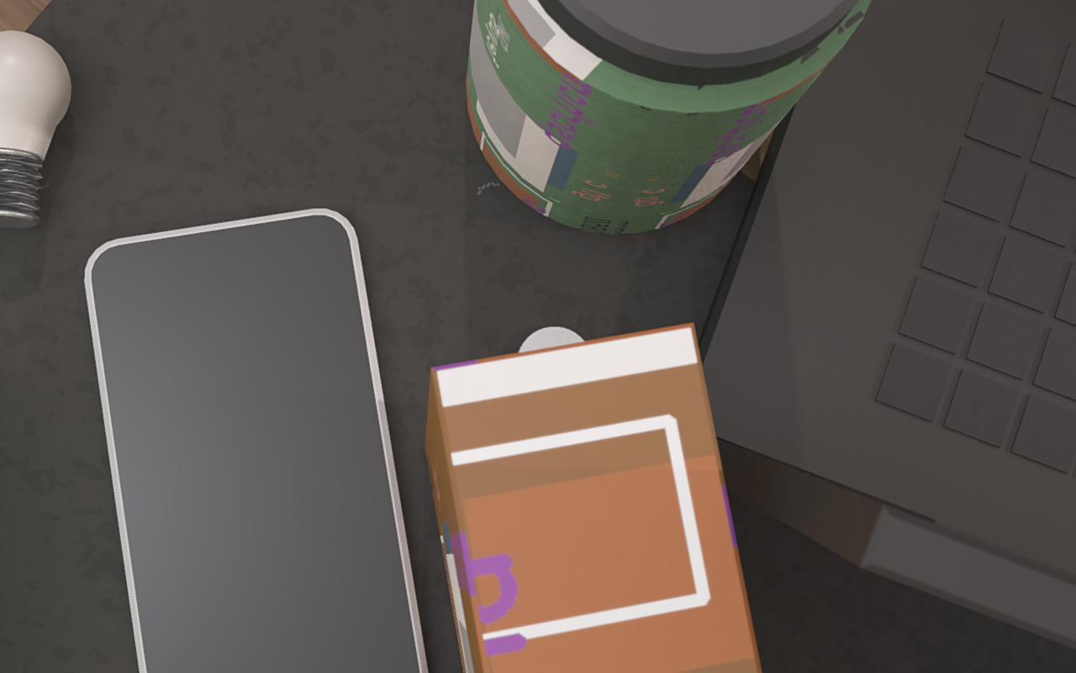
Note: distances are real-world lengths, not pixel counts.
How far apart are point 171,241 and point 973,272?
210mm

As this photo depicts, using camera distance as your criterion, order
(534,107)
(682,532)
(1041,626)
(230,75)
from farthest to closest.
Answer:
1. (230,75)
2. (534,107)
3. (682,532)
4. (1041,626)

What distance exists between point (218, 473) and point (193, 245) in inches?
2.32

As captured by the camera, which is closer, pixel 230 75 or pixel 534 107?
pixel 534 107

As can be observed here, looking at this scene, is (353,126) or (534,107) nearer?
(534,107)

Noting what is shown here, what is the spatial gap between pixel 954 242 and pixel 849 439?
0.060 meters

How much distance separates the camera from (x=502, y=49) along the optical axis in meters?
0.328

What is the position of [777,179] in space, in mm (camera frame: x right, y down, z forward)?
(63, -41, 415)

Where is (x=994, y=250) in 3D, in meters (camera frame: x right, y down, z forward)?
(0.121, -0.023, 0.417)

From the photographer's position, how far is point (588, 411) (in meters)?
0.234

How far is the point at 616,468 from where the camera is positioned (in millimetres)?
233

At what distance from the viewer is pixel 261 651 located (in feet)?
1.287

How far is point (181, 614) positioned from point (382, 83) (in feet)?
0.487

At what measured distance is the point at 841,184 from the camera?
1.366ft

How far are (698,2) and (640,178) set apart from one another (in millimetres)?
76

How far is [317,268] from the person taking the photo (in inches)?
16.00

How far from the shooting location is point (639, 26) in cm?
28.2

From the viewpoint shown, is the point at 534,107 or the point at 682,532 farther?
the point at 534,107

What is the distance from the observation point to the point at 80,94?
41.6 centimetres

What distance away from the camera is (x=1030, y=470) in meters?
0.410

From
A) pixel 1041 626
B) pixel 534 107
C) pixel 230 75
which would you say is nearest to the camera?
pixel 1041 626

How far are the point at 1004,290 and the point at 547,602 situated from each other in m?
0.227

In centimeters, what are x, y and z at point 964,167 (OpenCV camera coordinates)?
(11.4, -4.5, 41.9)
